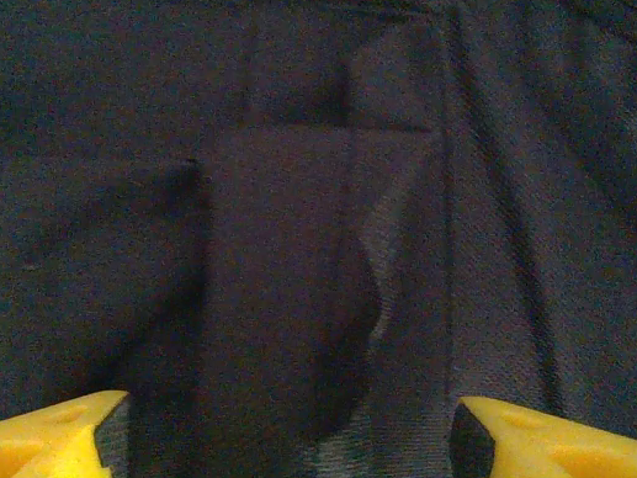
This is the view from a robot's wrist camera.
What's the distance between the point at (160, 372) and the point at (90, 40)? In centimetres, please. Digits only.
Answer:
8.7
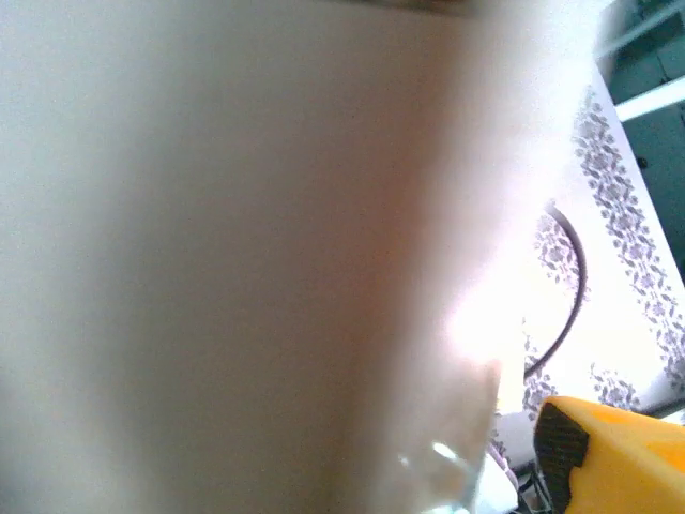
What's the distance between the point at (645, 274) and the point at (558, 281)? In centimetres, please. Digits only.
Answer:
17.3
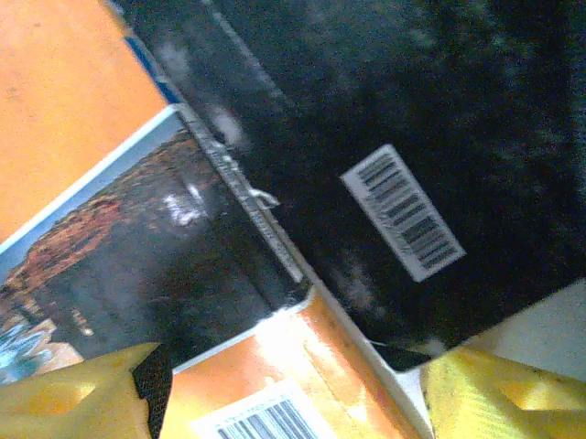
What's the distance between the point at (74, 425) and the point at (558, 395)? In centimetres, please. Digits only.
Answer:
8.4
